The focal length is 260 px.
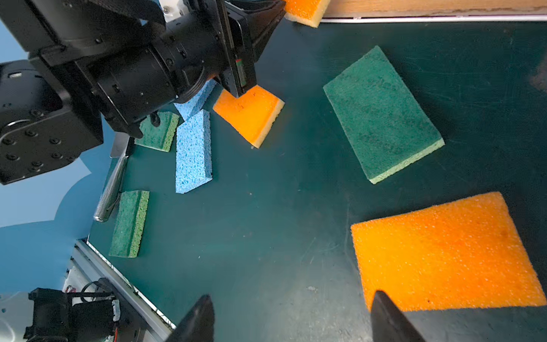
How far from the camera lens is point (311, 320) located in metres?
0.262

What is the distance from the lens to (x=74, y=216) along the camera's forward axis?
69.9 centimetres

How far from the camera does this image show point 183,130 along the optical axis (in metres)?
0.471

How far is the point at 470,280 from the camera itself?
0.177 m

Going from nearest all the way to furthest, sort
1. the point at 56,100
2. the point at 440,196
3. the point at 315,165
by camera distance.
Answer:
the point at 56,100, the point at 440,196, the point at 315,165

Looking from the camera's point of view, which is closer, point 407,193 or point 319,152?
point 407,193

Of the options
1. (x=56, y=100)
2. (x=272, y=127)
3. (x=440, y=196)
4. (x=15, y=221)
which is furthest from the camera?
(x=15, y=221)

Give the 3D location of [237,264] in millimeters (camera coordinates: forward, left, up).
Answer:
(340, 46, -114)

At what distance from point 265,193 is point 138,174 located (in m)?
0.370

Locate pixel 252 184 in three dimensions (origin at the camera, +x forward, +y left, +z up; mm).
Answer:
(355, 28, -16)

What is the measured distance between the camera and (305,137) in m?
0.315

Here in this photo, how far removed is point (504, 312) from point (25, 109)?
357 mm

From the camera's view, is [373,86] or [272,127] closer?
[373,86]

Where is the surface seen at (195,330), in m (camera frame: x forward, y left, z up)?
(0.080, 0.024, -0.045)

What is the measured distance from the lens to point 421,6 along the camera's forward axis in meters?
0.248

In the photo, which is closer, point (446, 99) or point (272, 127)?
point (446, 99)

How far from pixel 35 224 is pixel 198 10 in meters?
0.703

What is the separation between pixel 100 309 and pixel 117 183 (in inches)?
9.98

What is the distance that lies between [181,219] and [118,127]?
241 mm

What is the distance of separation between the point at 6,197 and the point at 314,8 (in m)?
0.760

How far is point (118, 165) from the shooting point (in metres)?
0.613

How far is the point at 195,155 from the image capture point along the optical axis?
1.408ft

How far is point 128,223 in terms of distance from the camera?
508mm
